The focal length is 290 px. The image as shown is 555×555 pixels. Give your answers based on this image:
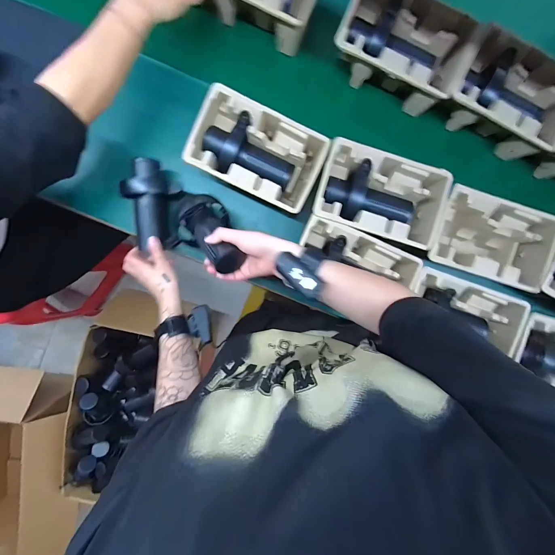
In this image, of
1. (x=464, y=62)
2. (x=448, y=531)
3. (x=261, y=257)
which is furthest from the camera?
(x=464, y=62)

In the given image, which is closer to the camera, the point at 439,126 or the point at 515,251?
the point at 515,251

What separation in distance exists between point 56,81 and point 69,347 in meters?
1.31

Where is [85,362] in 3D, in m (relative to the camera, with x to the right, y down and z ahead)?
(-0.675, 0.300, 1.027)

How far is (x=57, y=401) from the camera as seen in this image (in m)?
1.10

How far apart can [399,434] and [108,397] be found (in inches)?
44.91

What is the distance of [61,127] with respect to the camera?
45.2 cm

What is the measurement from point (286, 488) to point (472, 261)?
0.54 metres

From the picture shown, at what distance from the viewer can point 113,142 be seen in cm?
61.5

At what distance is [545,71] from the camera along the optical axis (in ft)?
1.73

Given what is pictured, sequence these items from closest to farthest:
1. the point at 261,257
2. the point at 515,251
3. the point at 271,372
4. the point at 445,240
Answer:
1. the point at 271,372
2. the point at 261,257
3. the point at 515,251
4. the point at 445,240

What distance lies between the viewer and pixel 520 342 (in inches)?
21.38

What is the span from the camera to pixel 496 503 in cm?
15.2

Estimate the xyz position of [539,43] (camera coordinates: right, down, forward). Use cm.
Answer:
(101.8, -91.1, 113.4)

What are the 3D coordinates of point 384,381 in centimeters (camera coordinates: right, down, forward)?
(8.8, 8.5, 24.0)

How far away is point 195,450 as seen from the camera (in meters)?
0.23

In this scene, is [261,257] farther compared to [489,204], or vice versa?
[489,204]

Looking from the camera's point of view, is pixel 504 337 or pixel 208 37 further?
pixel 208 37

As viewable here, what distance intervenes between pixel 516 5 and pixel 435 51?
3.433 ft

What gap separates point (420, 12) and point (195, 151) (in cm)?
46.3

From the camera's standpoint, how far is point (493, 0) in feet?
3.76

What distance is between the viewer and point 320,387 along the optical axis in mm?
261

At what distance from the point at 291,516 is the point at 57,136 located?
577 millimetres
